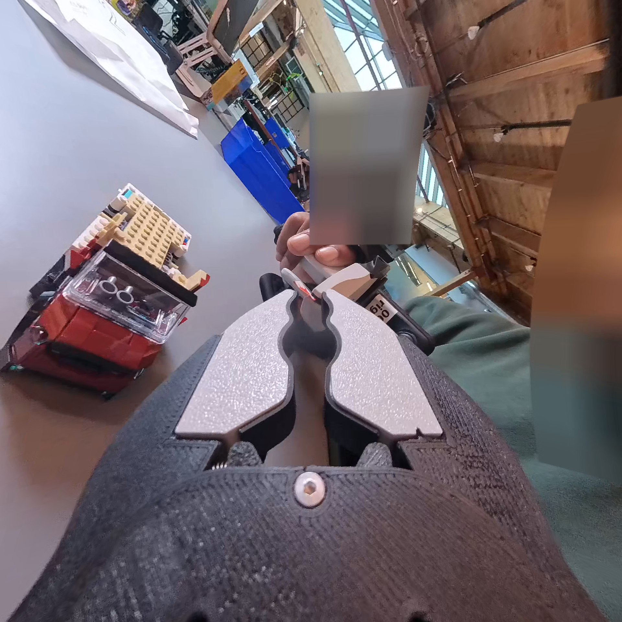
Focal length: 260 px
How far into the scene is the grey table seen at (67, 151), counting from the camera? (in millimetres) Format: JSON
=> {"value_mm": 212}
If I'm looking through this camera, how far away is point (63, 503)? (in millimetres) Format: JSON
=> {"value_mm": 107}
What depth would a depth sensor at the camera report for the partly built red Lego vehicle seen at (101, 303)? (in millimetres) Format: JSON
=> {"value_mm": 123}
